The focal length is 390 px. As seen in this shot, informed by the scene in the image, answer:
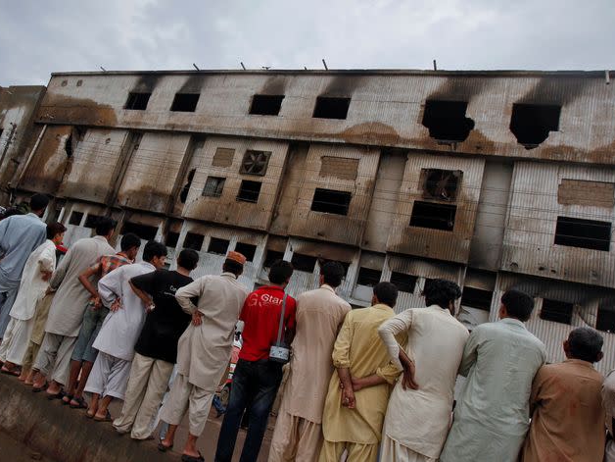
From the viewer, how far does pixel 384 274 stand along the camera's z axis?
1567 centimetres

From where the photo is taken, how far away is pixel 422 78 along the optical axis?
17.5 meters

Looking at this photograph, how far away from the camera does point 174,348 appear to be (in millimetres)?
3818

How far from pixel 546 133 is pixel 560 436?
18.0m

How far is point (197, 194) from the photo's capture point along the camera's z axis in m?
19.7

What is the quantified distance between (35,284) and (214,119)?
57.1ft

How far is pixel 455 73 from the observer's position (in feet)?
55.8

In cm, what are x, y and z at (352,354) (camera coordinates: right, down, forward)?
(38, 105, 334)

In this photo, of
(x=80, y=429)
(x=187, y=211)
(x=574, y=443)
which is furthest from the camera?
(x=187, y=211)

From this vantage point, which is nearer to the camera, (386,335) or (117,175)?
(386,335)

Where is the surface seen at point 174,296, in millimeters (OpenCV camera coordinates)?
(-1268, 628, 3773)

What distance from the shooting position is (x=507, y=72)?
1606 cm

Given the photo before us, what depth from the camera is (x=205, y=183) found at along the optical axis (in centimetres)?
1991

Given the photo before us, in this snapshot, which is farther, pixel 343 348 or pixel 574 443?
pixel 343 348

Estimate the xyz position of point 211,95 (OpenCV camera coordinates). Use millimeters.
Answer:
(-5277, -7402, 21566)

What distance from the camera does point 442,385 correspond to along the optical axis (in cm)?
300

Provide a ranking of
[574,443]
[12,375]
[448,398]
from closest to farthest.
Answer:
[574,443] < [448,398] < [12,375]

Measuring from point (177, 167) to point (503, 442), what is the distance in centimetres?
2028

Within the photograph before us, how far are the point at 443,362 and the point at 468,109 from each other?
1582 centimetres

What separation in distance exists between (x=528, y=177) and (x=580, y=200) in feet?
6.23

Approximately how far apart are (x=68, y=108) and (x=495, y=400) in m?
28.9

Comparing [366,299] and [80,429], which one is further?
[366,299]

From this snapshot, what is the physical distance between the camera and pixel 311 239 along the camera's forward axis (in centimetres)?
1698
